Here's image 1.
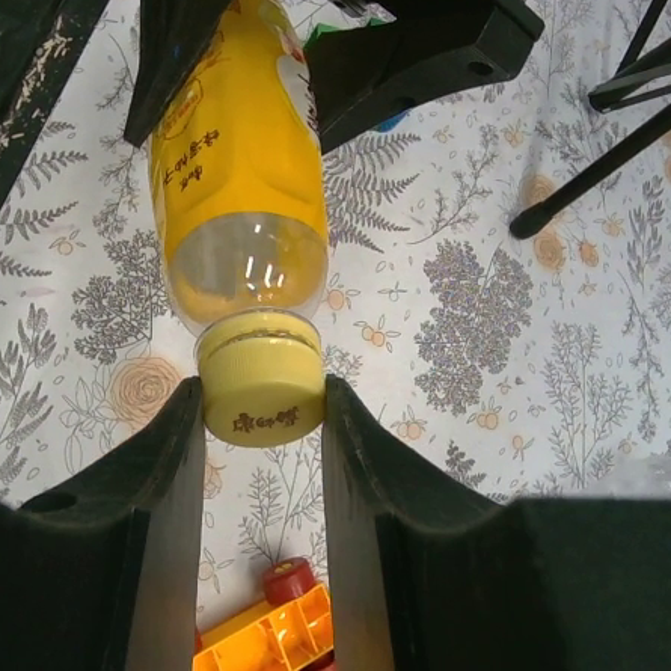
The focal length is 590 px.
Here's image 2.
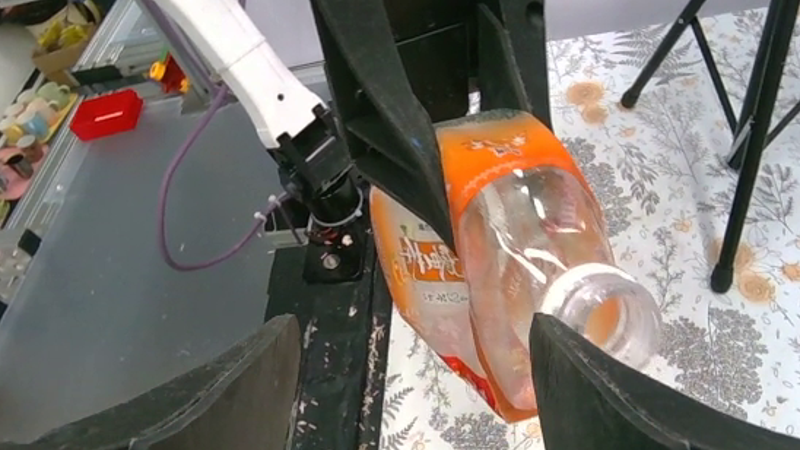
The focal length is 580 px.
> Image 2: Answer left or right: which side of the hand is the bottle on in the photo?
right
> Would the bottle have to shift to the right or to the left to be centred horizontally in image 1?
right
